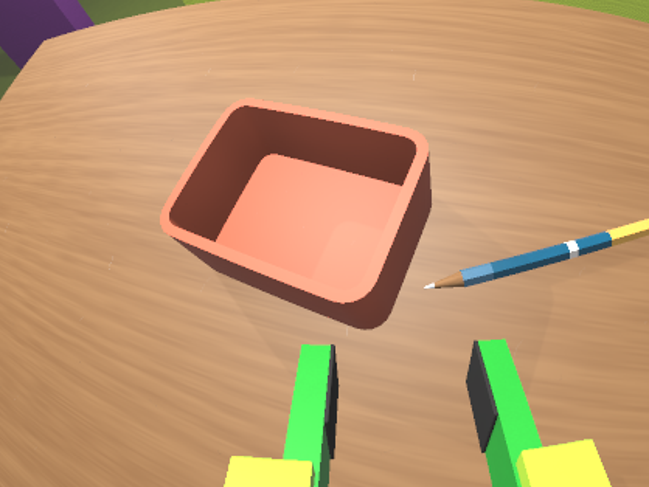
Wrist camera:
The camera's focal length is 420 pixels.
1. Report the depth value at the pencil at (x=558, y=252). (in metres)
0.166 m from the camera.
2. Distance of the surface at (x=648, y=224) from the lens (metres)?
The surface at (x=648, y=224) sits about 0.157 m away.
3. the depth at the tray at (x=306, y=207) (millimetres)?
Depth: 215 mm.
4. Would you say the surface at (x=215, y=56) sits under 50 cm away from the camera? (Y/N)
Y
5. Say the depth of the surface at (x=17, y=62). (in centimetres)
Roughly 194.6 cm from the viewpoint.
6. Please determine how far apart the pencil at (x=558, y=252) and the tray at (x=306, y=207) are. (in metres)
approx 0.126 m
